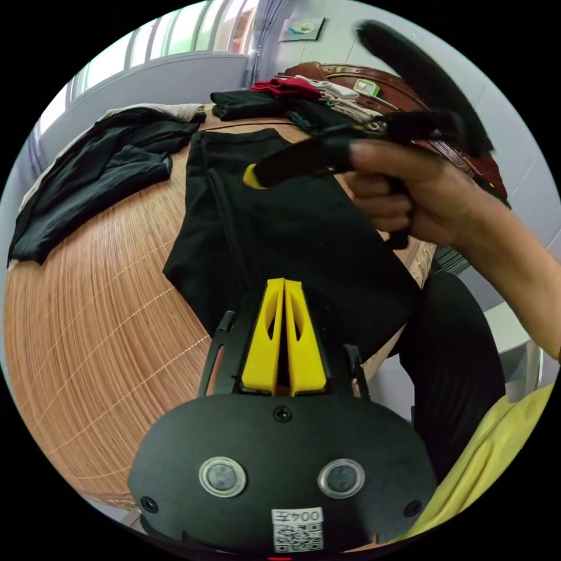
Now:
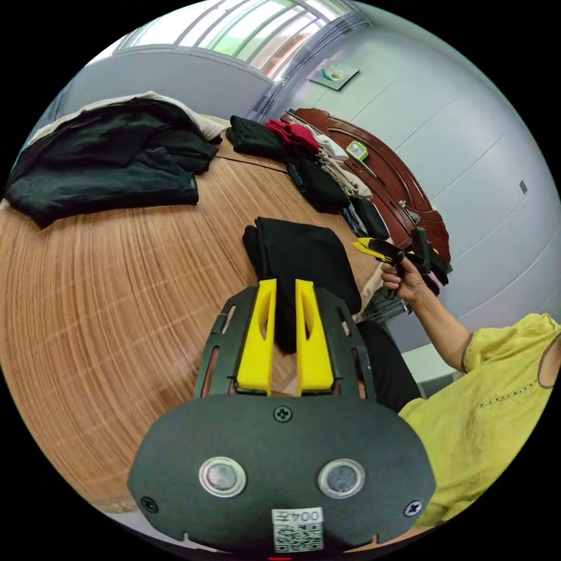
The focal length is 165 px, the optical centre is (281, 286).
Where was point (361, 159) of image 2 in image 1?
[374, 95]
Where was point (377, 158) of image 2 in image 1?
[392, 91]
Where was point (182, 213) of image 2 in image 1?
[152, 194]
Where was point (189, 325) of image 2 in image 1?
[143, 326]
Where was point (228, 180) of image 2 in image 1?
hidden
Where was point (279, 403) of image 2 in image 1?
on the gripper
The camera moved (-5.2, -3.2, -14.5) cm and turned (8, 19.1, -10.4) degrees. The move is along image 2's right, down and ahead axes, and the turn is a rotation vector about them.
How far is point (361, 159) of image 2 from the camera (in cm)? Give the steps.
In image 1: (374, 95)
Lens distortion: too large to triangulate
Estimated depth ~ 110.6 cm
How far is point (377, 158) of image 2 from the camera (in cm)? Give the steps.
In image 1: (392, 91)
Lens distortion: too large to triangulate
Estimated depth ~ 104.5 cm
